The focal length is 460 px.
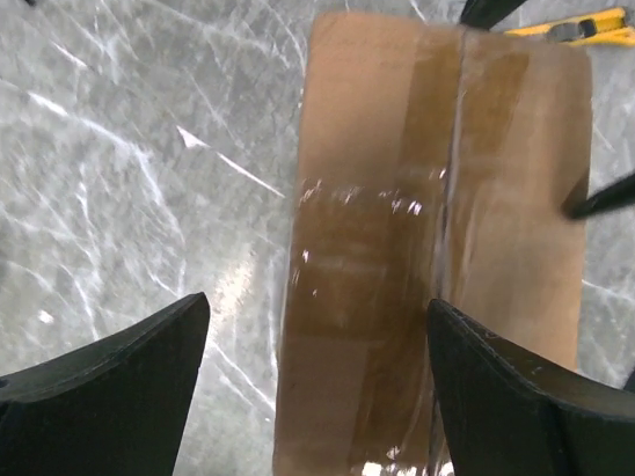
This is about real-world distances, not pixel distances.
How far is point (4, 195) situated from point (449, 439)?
372mm

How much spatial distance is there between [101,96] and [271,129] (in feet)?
0.44

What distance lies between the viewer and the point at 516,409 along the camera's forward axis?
0.07 metres

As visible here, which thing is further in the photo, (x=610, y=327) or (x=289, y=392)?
(x=610, y=327)

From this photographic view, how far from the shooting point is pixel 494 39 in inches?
5.86

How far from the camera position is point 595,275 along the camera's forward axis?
0.38 m

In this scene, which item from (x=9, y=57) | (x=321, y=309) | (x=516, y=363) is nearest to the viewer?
(x=516, y=363)

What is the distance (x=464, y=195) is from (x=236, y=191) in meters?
0.24

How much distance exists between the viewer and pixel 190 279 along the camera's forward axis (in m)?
0.36

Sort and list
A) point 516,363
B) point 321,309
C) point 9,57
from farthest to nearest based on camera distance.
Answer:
1. point 9,57
2. point 321,309
3. point 516,363

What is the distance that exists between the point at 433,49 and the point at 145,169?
27.3 cm

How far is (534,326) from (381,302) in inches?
2.08

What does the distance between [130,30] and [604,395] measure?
39.5 cm

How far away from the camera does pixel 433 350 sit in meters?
0.14

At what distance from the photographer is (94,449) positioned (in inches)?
3.22

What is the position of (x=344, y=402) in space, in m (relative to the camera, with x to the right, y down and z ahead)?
(0.009, 0.054, 0.146)

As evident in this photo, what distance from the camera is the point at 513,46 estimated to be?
149mm

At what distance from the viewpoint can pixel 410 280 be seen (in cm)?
14.6

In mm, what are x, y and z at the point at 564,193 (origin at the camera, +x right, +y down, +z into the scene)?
(84, -15, 150)

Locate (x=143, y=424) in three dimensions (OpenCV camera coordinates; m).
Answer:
(-0.039, 0.042, 0.102)

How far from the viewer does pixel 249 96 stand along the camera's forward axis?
365 mm

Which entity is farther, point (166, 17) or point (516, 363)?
point (166, 17)

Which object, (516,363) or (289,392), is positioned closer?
(516,363)
